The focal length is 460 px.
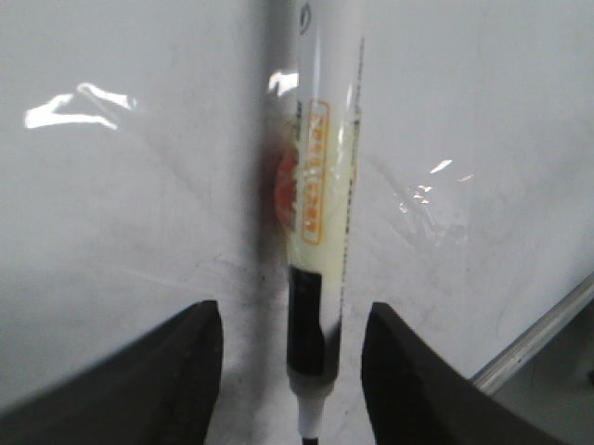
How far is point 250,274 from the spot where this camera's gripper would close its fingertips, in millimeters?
35

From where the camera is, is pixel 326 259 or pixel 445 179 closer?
pixel 326 259

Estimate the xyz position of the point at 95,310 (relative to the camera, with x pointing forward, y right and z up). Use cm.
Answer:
(11.6, -5.1, -2.7)

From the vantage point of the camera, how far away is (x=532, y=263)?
0.993 ft

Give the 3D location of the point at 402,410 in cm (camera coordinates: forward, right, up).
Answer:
(8.7, 2.0, -3.9)

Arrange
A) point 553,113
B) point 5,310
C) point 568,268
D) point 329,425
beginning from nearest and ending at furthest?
1. point 5,310
2. point 329,425
3. point 553,113
4. point 568,268

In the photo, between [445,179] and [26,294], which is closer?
[26,294]

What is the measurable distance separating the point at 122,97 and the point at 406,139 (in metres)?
0.112

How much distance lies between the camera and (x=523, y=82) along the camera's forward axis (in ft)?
0.763

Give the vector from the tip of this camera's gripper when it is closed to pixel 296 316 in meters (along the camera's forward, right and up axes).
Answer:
(0.004, 0.000, 0.003)

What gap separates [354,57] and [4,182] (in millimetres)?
81

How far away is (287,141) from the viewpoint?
0.470 ft

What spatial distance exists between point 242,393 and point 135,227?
74 millimetres

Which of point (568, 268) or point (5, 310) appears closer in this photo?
point (5, 310)

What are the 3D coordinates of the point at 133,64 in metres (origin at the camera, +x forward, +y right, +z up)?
(0.107, -0.038, 0.033)

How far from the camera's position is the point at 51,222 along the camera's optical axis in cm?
10.4

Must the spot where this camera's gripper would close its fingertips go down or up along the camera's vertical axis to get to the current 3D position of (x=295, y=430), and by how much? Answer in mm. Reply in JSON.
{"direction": "down", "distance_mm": 55}

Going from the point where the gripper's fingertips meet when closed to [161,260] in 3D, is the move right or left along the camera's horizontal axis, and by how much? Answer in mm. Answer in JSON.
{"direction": "left", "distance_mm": 36}

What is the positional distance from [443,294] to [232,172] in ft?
0.485

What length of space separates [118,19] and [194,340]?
0.072m

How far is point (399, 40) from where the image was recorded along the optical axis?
0.542 feet

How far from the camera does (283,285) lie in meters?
0.158

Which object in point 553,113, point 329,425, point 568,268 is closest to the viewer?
point 329,425

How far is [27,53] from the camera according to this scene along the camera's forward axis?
3.69 inches

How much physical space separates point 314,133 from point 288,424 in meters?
0.121

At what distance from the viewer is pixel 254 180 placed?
0.138 meters

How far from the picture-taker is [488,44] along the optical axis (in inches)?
8.00
